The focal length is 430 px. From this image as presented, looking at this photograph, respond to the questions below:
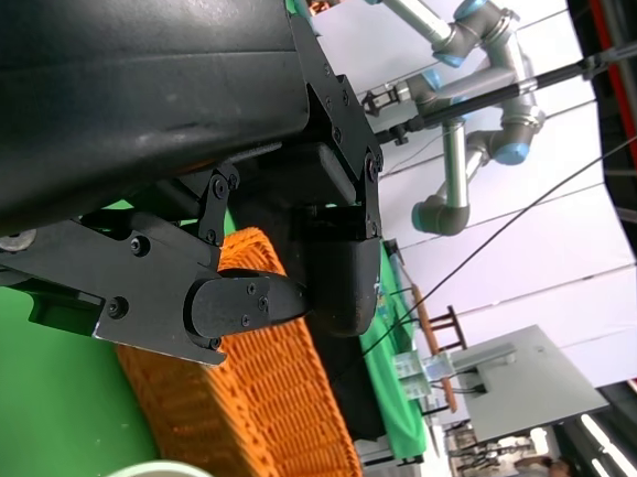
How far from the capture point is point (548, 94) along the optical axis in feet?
5.792

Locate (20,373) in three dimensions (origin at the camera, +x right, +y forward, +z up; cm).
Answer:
(-15.8, 22.4, -7.2)

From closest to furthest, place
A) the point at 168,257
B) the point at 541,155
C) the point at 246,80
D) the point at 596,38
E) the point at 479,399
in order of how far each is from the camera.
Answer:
the point at 246,80 → the point at 168,257 → the point at 479,399 → the point at 541,155 → the point at 596,38

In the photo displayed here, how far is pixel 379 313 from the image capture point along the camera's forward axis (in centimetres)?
92.8

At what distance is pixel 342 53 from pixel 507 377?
1.368 metres

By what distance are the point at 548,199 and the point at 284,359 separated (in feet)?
5.970

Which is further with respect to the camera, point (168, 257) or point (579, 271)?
point (579, 271)

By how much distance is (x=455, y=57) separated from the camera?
1502mm

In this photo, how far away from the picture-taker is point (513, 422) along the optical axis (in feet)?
3.796

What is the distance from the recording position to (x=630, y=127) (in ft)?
11.856

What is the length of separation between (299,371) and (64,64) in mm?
393

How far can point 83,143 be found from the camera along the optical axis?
0.203ft

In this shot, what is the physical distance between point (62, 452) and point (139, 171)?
23.1 cm

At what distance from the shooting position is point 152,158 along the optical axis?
71mm

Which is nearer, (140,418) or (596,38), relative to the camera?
(140,418)

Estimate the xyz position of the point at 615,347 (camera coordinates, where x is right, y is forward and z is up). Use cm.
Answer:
(141.3, 201.8, -51.9)

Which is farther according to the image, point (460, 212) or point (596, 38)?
point (596, 38)

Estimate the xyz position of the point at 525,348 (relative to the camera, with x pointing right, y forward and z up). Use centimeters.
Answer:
(67.5, 139.4, -36.0)

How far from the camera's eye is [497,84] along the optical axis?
1.533 metres

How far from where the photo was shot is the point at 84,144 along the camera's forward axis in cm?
6.2

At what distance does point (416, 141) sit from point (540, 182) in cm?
58.1

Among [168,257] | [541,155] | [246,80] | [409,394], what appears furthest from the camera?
[541,155]

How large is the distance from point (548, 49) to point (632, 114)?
2.497 metres
